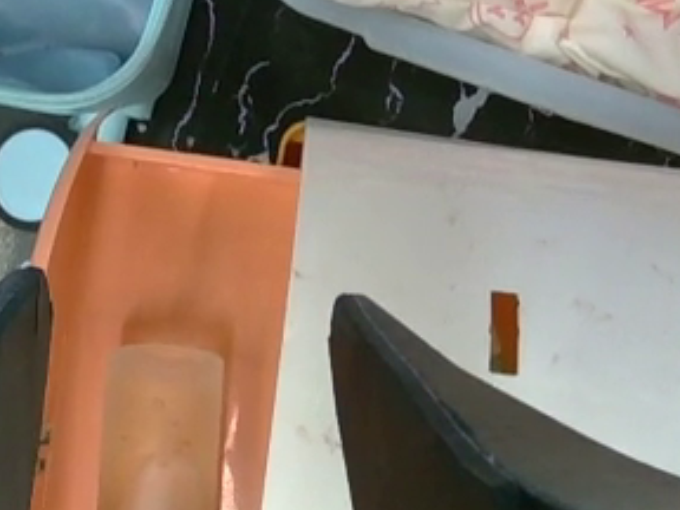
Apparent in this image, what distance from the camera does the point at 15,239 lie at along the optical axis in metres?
0.478

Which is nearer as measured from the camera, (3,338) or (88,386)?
(3,338)

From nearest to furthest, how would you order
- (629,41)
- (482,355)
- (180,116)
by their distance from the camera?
(482,355)
(629,41)
(180,116)

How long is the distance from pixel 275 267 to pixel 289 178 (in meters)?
0.031

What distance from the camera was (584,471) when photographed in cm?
8.1

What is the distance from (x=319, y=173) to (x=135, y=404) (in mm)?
87

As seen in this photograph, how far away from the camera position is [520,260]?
25.9 centimetres

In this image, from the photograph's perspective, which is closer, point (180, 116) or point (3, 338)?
point (3, 338)

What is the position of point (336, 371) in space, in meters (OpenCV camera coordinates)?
(-0.001, 0.018, 0.149)

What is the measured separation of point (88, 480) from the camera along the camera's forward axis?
0.286 m

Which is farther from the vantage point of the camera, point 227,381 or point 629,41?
point 629,41

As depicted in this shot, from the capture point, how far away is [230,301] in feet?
0.958

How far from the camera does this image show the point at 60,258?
25.3 cm

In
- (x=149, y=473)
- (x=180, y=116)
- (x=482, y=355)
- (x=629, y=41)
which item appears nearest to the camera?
(x=482, y=355)

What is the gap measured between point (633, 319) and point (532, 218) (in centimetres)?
3.8

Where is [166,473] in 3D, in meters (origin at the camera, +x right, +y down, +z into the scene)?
(-0.051, 0.064, 0.271)

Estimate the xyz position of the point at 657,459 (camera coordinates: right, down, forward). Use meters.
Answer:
(0.075, 0.049, 0.241)

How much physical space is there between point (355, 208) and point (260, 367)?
0.063 metres

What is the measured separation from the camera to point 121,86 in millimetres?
362

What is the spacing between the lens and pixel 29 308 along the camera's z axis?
134mm

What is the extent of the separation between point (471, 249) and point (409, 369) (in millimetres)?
153

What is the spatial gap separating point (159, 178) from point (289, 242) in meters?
0.045

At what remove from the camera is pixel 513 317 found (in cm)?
24.9
